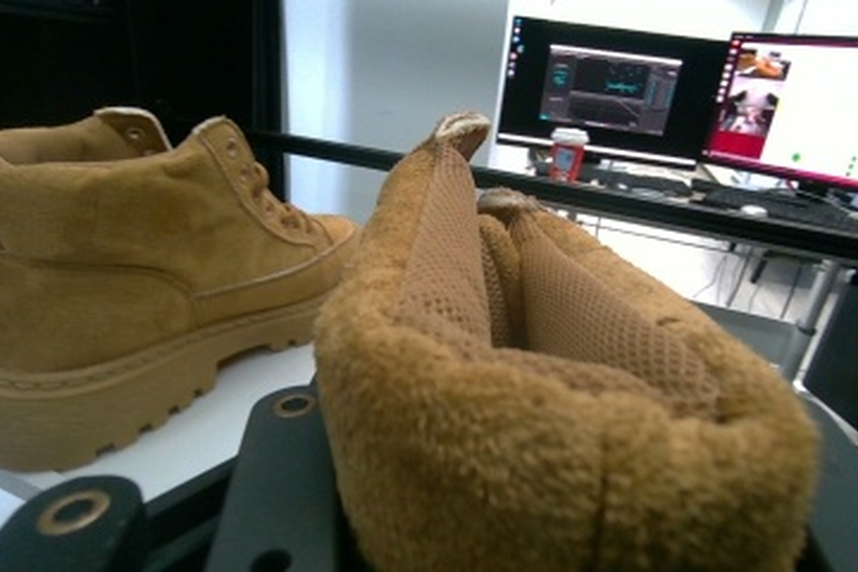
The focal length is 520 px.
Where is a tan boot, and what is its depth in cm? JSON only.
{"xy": [153, 270], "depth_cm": 23.4}
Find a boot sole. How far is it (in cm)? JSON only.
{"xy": [41, 423], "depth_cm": 21.9}
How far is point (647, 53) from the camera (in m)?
1.452
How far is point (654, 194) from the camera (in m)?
1.315
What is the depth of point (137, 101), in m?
1.295
